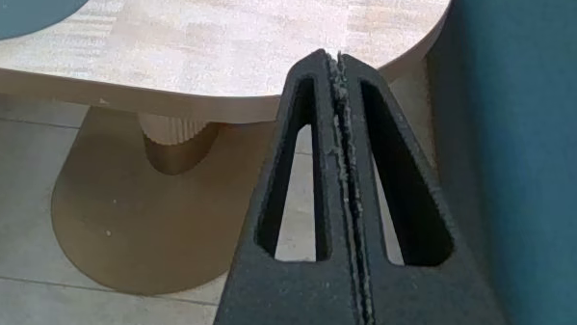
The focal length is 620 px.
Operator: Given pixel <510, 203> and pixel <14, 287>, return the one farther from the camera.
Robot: pixel <14, 287>
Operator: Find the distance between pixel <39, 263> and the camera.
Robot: about 97.9cm
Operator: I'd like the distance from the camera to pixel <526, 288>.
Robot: about 60.2cm
